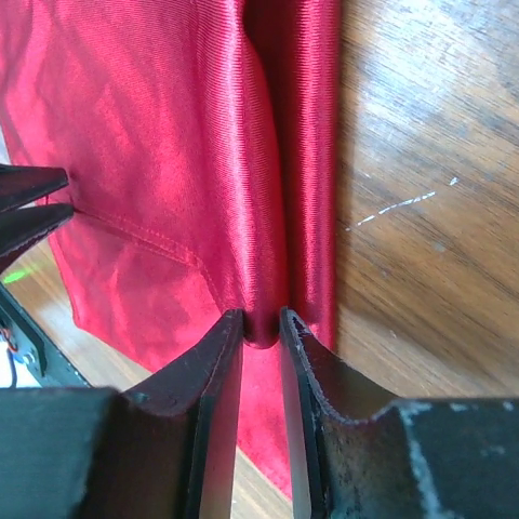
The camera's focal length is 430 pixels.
Determine the left-right offset of the cloth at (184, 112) from the fingertips. In mm, please.
left by 29 millimeters
Is the gripper going to be short of the cloth even after moving 140 millimeters in the direction it points?
no
